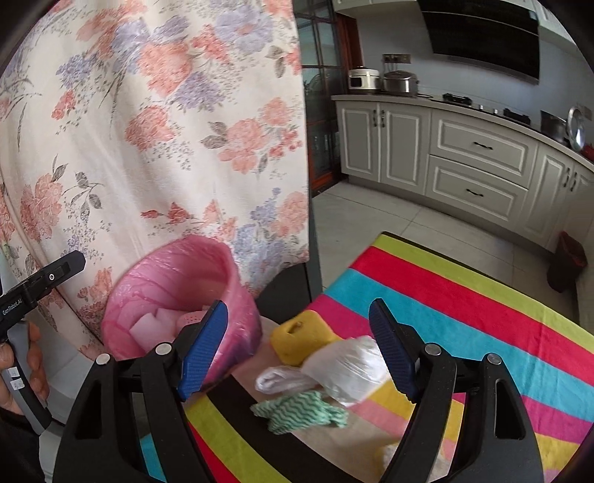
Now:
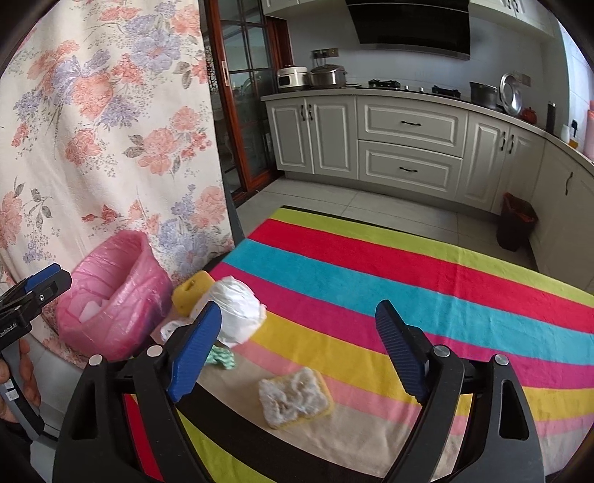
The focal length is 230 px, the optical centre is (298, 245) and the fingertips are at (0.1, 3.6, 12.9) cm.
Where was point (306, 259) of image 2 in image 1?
[419, 305]
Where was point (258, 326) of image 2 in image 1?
[380, 385]
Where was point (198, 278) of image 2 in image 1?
[306, 319]
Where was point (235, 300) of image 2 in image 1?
[372, 365]
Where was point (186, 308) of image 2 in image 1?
[293, 358]
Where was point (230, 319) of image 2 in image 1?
[361, 384]
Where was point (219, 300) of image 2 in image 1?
[354, 363]
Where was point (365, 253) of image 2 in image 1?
[473, 304]
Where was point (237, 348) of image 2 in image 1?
[353, 407]
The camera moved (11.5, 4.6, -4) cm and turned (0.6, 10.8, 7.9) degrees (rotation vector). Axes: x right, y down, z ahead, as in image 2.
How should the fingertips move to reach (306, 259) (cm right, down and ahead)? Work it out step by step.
In image 1: (419, 305)
Lens distortion: too large to triangulate
Depth by eye ≈ 35.4 cm
Right of the camera = (x - centre x) × depth / focal length = (306 - 298) × 35.4 / 230 = 1.2 cm
Down from the camera = (y - centre y) × depth / focal length = (259 - 245) × 35.4 / 230 = 2.2 cm
Offset = (right, down, depth) - fingertips = (1.2, 2.2, 35.4) - (0.1, 3.6, 12.9) = (1.1, -1.4, 22.5) cm
Between the fingers? no
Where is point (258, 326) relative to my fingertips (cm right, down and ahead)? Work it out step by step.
In image 1: (380, 385)
Lens distortion: too large to triangulate
Depth by eye ≈ 25.2 cm
Right of the camera ≈ -4.6 cm
Down from the camera ≈ 9.3 cm
Offset = (right, down, depth) - fingertips = (-4.6, 9.3, 25.2) - (0.1, 3.6, 12.9) = (-4.7, 5.7, 12.3) cm
Between the fingers? no
